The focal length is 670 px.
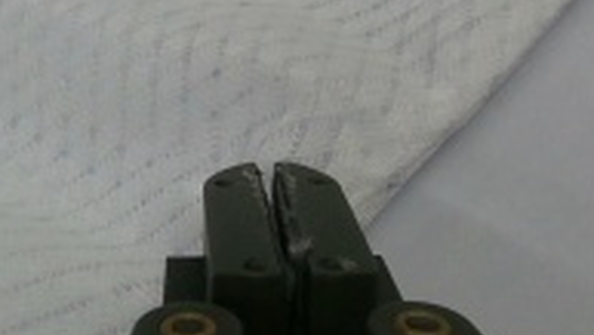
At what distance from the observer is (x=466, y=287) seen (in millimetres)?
115

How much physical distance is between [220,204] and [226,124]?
4.1 centimetres

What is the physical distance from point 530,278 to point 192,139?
0.214 feet

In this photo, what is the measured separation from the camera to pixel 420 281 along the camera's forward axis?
11.6cm

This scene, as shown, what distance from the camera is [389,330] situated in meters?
0.070

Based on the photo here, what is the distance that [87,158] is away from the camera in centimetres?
13.1

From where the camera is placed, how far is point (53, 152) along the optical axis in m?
0.133

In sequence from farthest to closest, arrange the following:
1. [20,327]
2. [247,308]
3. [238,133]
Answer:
[238,133] → [20,327] → [247,308]

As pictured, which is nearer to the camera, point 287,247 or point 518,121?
point 287,247

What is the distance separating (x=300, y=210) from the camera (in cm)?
8.8

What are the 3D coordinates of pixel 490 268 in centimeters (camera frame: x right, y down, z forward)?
(3.2, 1.7, 11.6)

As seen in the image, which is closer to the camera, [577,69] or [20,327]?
[20,327]

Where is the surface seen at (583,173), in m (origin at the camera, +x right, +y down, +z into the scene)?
(0.050, 0.001, 0.123)

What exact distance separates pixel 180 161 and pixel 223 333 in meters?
0.061

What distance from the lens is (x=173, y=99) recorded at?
0.134 metres

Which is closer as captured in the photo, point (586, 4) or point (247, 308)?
point (247, 308)

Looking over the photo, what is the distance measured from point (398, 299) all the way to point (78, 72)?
89mm

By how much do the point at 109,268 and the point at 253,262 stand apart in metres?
0.034

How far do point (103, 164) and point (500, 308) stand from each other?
0.255 feet

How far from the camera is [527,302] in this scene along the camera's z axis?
0.371ft

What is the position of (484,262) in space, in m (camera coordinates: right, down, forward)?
(0.031, 0.016, 0.116)

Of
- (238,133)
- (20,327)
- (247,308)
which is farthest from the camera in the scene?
(238,133)

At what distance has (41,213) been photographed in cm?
11.8
